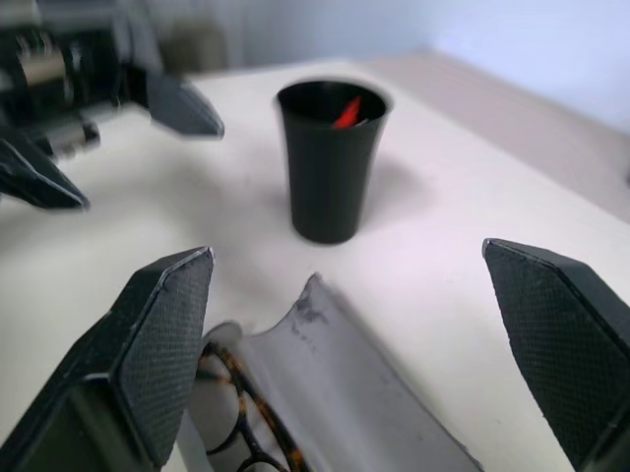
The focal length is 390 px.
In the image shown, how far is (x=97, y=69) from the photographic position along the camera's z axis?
0.614ft

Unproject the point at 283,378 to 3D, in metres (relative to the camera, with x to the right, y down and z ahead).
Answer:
(-0.017, 0.089, 0.240)

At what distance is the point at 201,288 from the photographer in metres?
0.09

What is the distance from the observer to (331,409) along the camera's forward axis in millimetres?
226

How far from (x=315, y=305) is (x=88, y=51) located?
0.664ft

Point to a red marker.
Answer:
(346, 112)

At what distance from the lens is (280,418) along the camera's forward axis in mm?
223

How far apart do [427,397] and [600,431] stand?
177mm

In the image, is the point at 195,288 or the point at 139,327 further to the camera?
the point at 195,288

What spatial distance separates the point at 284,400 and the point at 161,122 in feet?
0.56

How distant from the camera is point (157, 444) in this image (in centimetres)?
6.7

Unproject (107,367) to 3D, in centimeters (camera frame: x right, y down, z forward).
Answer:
(-3.0, 1.9, 5.6)

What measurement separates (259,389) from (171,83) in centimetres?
17.9

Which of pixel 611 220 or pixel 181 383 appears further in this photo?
pixel 611 220

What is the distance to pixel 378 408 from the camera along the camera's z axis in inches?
8.86

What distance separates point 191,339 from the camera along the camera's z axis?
0.275ft

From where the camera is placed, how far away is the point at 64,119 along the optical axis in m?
0.18

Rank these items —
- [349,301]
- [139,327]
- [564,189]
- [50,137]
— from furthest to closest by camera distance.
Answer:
[564,189]
[349,301]
[50,137]
[139,327]
